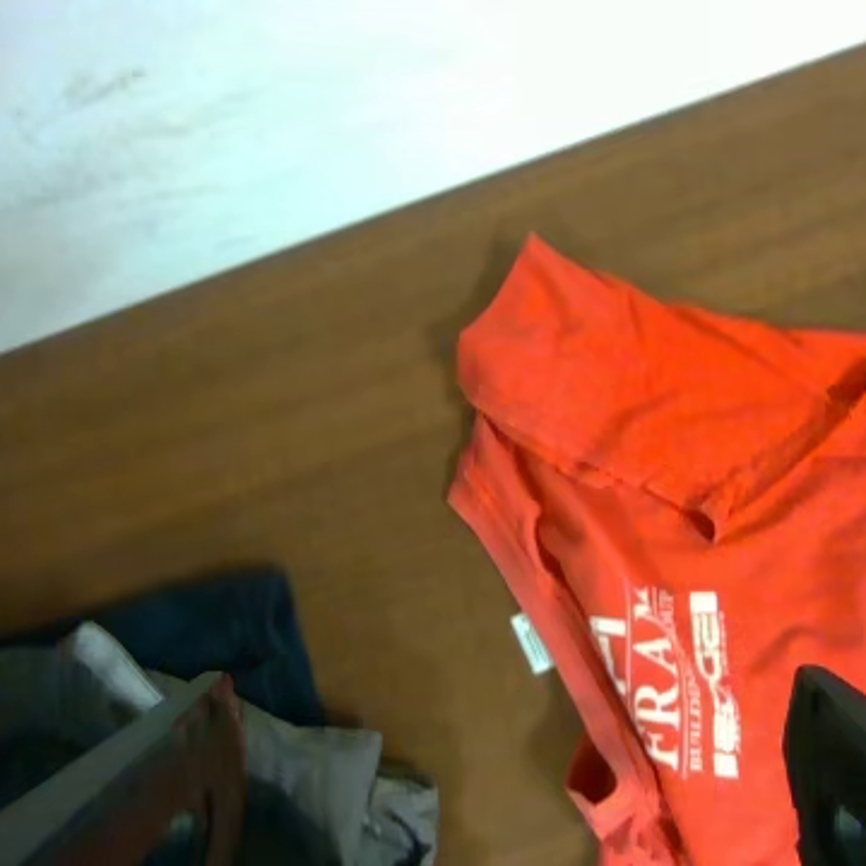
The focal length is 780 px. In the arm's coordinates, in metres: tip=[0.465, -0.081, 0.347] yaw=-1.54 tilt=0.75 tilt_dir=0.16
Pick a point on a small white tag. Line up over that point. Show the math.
Small white tag: at (542, 662)
Where the gripper would land: (588, 672)
Offset right in the picture ≈ -0.026 m
Offset up in the picture ≈ 0.006 m
Picture right, in the arm's axes = (cos(yaw), sin(yaw)) = (cos(-1.54), sin(-1.54)) = (0.031, -1.000)
Picture up, in the arm's axes = (-sin(yaw), cos(yaw)) = (1.000, 0.031)
Move = offset right * picture right + offset up * picture up = -0.026 * (0.031, -1.000) + 0.006 * (1.000, 0.031) = (0.005, 0.026) m
Target = tip + move = (0.465, -0.081) + (0.005, 0.026) = (0.470, -0.055) m
Length of the move = sqrt(0.005^2 + 0.026^2) = 0.026 m
Lined up already (within 0.02 m)? 0.026 >= 0.02, so no
